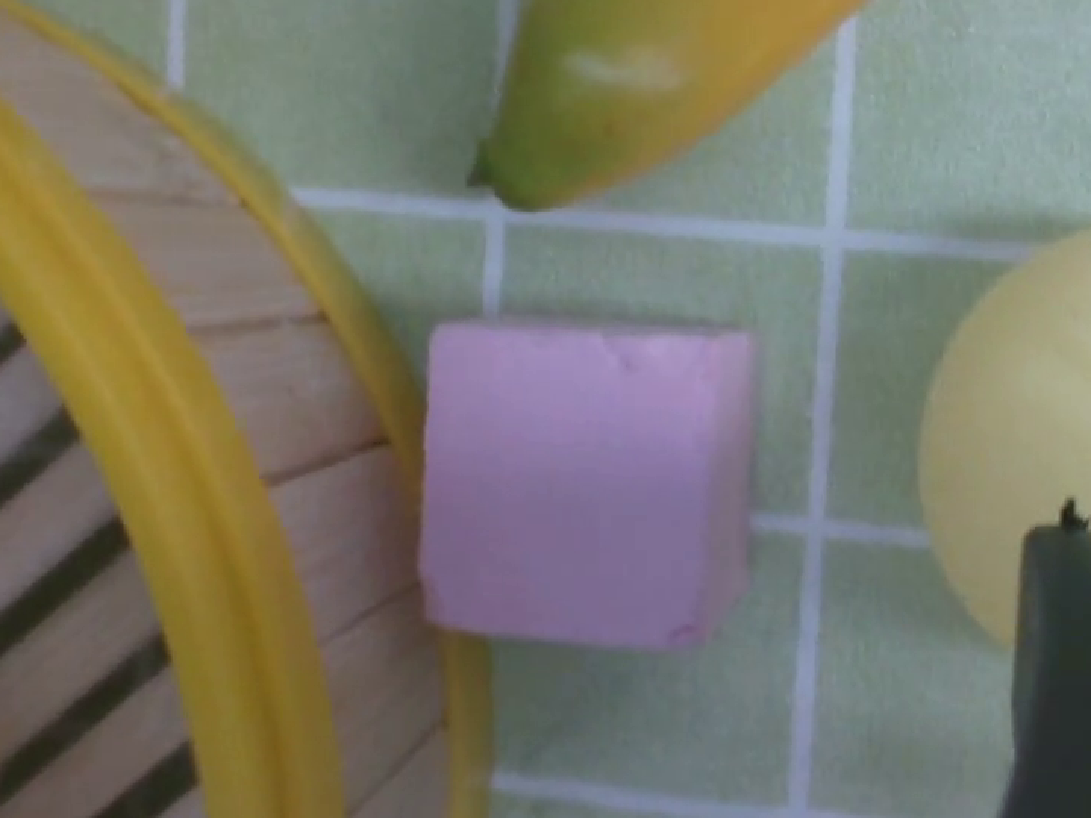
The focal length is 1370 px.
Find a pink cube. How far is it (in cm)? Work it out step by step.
Location: (588, 479)
Edges: (580, 644), (594, 320)
Span in pixels = sqrt((594 - 580)^2 + (644 - 320)^2) = 324 px
Physical span ≈ 3.8 cm
Distance from the camera = focal length * physical span / span in pixels = 1370 * 3.8 / 324 = 16.1 cm
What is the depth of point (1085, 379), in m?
0.16
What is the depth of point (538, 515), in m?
0.16
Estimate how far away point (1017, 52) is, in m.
0.19
